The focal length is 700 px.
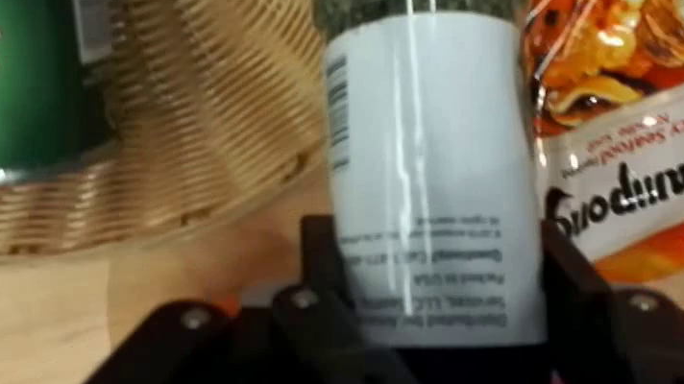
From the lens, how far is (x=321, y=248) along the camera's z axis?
147mm

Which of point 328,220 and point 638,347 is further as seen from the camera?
point 328,220

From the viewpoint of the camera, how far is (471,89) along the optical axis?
13.7cm

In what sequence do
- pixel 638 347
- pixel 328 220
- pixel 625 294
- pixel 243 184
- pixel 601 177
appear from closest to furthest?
pixel 638 347, pixel 625 294, pixel 328 220, pixel 243 184, pixel 601 177

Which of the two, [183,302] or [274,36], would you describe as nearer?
[183,302]

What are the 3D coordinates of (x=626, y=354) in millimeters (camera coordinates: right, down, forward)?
(42, 24, 106)

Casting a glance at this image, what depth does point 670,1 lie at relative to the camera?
8.98 inches

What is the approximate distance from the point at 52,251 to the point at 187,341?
0.410ft

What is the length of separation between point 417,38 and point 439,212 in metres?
0.034

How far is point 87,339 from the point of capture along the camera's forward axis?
0.284 metres

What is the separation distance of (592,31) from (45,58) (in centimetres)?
16.4

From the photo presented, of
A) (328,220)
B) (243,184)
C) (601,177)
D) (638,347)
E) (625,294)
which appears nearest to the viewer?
(638,347)

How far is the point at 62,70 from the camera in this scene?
0.604 ft

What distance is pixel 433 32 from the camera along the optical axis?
0.448 ft

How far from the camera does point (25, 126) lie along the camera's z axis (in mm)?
180

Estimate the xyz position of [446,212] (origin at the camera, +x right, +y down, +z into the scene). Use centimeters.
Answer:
(2.0, 0.4, 13.4)

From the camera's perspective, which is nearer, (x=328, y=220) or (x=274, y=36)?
(x=328, y=220)

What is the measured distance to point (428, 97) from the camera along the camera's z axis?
136 mm

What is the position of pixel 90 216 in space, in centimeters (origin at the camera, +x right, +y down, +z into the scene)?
(-8.1, 0.8, 22.4)

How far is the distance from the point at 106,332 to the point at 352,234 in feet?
0.589

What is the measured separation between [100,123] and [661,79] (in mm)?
176

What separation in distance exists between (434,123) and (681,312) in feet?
0.179

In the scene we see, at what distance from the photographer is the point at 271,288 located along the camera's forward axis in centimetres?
14.1
